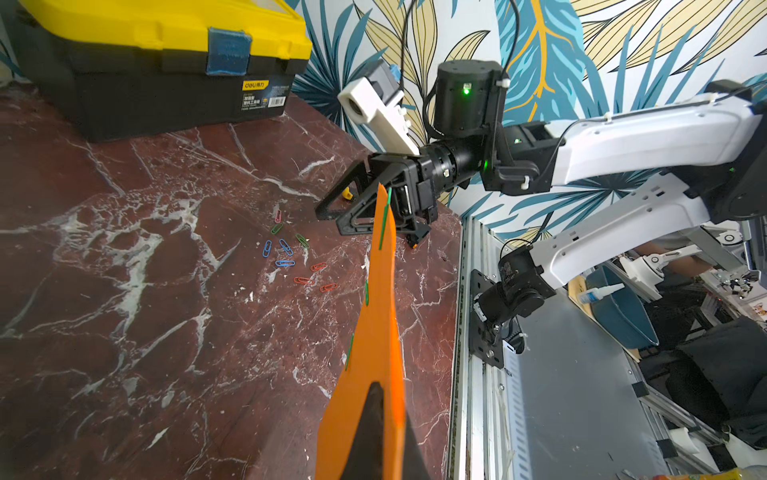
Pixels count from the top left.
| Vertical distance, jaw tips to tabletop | 24 cm |
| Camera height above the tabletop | 33 cm |
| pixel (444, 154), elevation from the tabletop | 23 cm |
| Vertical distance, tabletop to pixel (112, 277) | 0 cm |
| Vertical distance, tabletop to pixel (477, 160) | 24 cm |
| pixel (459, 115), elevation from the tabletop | 27 cm |
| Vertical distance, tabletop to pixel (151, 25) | 15 cm |
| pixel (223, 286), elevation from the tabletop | 0 cm |
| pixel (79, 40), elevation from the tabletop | 13 cm |
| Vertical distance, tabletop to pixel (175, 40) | 14 cm |
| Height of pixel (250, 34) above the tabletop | 16 cm |
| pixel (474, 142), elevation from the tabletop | 25 cm |
